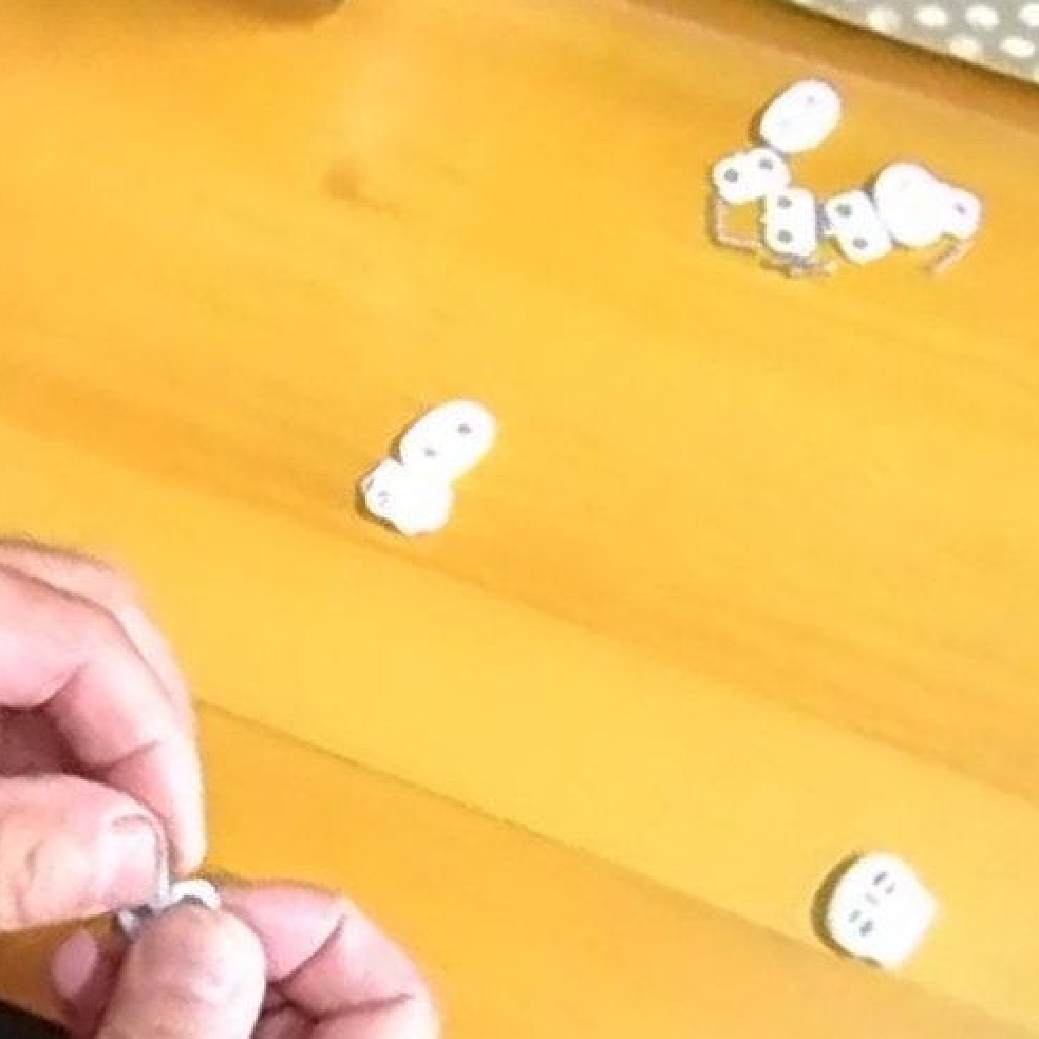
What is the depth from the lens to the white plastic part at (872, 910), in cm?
35.7
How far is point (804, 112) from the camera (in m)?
0.436
